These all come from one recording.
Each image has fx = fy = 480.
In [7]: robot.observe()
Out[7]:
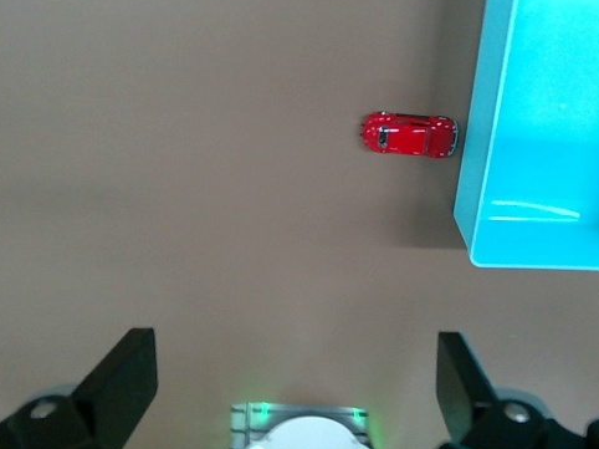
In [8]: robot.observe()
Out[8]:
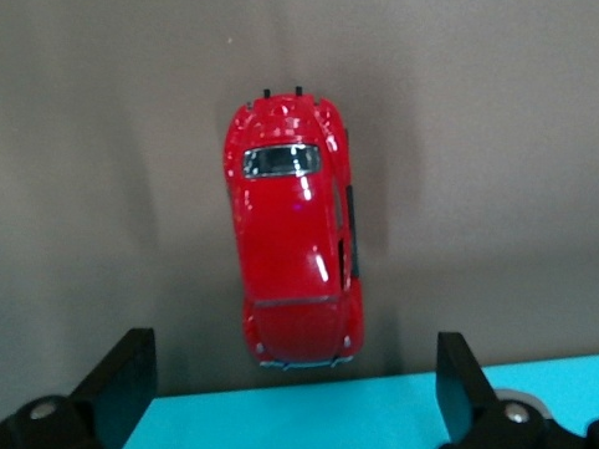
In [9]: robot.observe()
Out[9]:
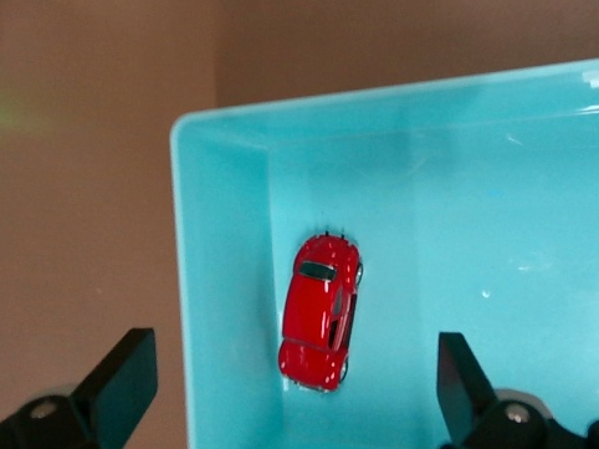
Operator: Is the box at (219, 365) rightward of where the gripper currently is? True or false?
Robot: False.
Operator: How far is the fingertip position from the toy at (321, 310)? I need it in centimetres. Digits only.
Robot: 14.6
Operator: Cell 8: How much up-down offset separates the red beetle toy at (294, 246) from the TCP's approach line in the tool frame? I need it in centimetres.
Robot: up: 3.9
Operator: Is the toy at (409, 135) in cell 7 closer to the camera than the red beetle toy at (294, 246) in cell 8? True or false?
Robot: False.
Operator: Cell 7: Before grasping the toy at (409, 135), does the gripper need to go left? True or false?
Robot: False.
